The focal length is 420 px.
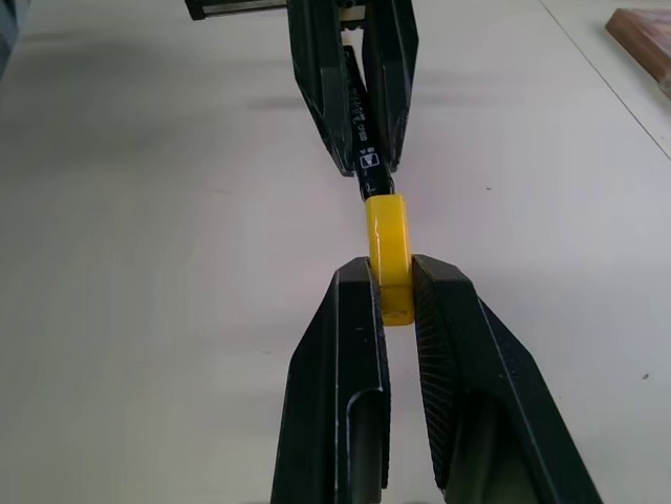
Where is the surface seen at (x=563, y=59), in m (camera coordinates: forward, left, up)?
(0.310, -0.178, 0.147)

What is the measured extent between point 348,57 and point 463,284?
86mm

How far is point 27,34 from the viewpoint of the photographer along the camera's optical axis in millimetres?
256

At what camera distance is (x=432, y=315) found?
0.246ft

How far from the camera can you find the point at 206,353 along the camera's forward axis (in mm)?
154

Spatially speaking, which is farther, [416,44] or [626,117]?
[626,117]

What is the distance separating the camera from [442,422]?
0.07 m

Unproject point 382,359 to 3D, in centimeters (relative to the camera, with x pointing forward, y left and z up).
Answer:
(6.4, -0.8, -1.7)

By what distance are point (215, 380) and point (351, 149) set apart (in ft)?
0.31

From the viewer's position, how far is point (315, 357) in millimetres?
67

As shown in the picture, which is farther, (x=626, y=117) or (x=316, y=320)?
(x=626, y=117)

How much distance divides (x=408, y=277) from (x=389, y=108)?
0.05 meters

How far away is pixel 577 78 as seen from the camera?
29.8cm

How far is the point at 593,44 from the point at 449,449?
377 mm

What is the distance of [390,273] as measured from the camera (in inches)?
3.78

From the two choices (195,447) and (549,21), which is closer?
(195,447)

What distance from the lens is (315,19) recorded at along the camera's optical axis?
116 mm

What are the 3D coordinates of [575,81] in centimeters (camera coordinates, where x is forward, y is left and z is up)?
(29.5, -17.7, 12.3)

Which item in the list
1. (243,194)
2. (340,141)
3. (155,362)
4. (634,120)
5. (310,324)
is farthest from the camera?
(634,120)

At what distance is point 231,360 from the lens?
0.15 meters

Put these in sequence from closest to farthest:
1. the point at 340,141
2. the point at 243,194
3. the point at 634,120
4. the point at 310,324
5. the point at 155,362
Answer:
the point at 310,324 < the point at 340,141 < the point at 155,362 < the point at 243,194 < the point at 634,120

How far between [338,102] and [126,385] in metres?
0.12

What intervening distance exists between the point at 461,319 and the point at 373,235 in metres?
0.04
